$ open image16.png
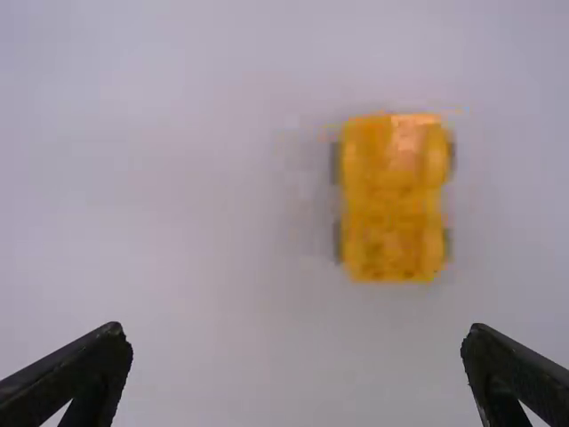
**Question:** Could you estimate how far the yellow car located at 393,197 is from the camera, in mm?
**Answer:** Roughly 180 mm from the viewpoint.

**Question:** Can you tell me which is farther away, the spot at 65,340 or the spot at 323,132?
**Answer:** The spot at 65,340 lies farther out.

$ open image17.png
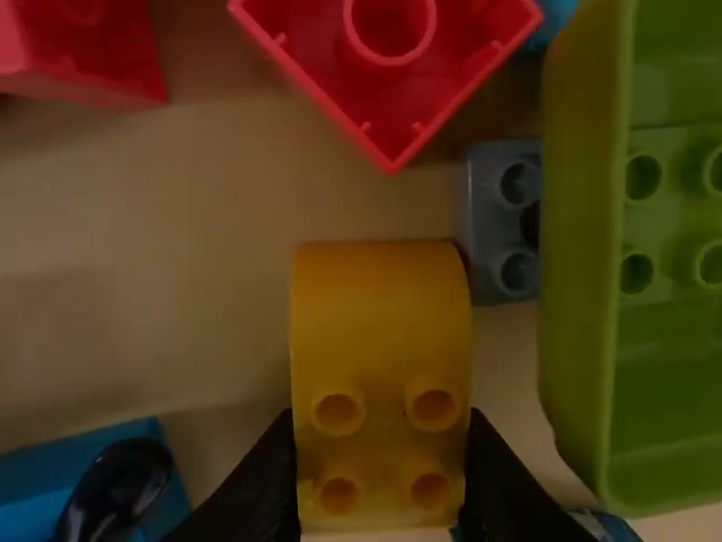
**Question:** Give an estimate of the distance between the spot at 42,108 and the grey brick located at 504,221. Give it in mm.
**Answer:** Somewhere around 88 mm.

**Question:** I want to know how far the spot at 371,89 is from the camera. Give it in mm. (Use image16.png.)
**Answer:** I'd say 190 mm.

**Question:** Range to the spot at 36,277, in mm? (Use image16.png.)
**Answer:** I'd say 262 mm.

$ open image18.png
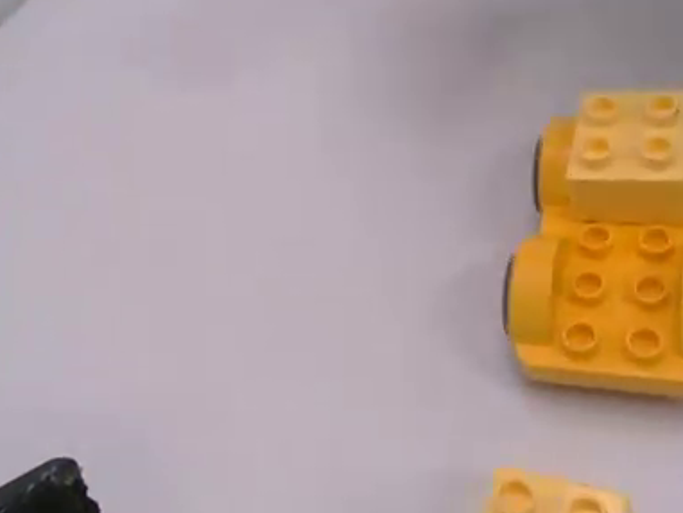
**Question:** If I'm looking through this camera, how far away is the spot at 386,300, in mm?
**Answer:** That's 235 mm.

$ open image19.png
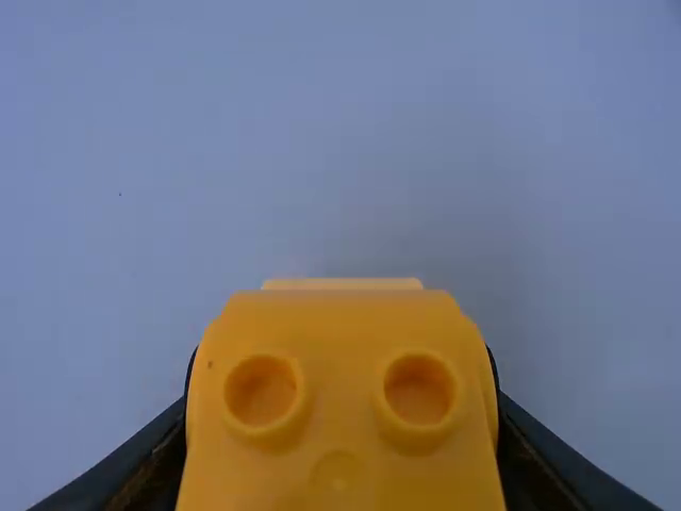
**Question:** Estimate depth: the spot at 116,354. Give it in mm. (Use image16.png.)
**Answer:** It's roughly 89 mm from the lens.

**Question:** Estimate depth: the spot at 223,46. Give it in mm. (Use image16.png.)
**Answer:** The depth is 198 mm.

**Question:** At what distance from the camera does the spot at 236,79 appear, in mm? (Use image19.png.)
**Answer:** The spot at 236,79 sits about 144 mm away.

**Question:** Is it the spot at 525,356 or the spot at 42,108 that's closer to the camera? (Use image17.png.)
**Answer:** the spot at 42,108

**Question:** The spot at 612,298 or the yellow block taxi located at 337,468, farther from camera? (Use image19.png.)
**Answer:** The spot at 612,298, it's more distant.

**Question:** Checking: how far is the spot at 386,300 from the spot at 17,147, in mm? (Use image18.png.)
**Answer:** Looks like 249 mm.

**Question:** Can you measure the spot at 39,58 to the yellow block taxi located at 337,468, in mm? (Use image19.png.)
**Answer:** It's about 166 mm.

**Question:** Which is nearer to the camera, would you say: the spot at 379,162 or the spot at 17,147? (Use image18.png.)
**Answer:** The spot at 379,162, by the look of it.

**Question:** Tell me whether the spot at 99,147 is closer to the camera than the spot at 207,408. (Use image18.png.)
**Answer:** No.

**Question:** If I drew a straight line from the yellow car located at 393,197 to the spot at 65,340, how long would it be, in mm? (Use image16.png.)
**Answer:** My estimate is 272 mm.

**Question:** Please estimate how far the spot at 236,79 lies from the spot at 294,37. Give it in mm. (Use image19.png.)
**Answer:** My estimate is 26 mm.

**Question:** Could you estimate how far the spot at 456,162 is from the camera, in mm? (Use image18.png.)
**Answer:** 261 mm.

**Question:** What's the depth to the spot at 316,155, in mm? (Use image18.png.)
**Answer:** The depth is 293 mm.

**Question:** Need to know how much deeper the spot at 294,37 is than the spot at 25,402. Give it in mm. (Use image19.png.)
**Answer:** Approximately 33 mm.

